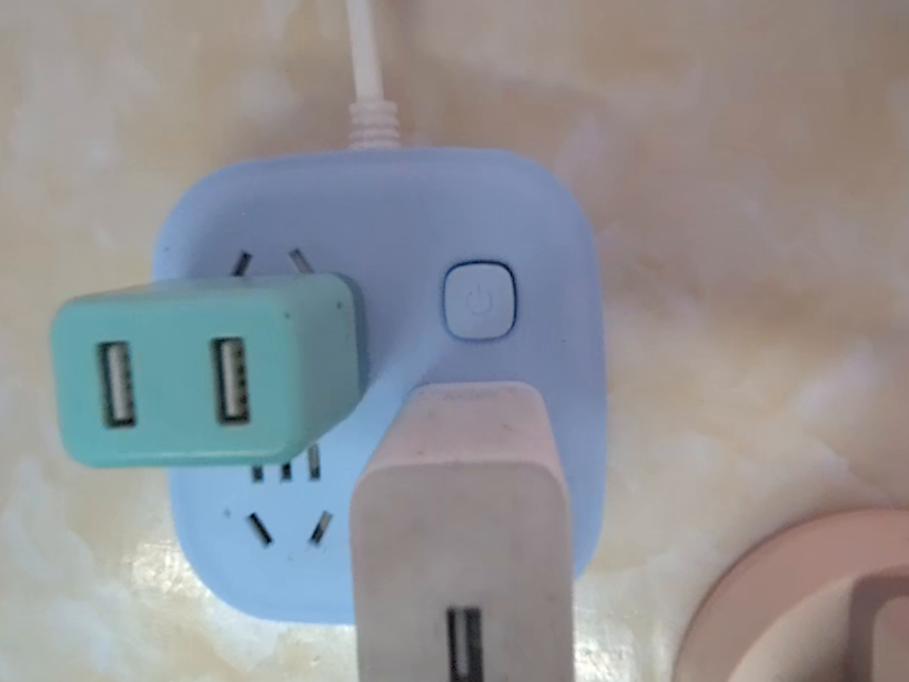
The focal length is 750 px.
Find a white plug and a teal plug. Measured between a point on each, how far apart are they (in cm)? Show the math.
White plug: pixel (463, 498), depth ~ 10.4 cm
Teal plug: pixel (204, 373), depth ~ 11.3 cm
Offset in the image plane ~ 4.2 cm
Depth offset = 11.3 - 10.4 = 0.9 cm
Distance = sqrt(offset in the image plane**2 + depth offset**2) = sqrt(4.2**2 + 0.9**2) = 4.3 cm
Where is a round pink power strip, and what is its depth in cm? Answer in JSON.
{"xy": [766, 641], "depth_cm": 16.7}
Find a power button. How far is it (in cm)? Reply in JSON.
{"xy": [477, 284], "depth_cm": 15.6}
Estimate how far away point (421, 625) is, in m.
0.106
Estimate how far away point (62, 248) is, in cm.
19.1
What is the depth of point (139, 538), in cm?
20.0
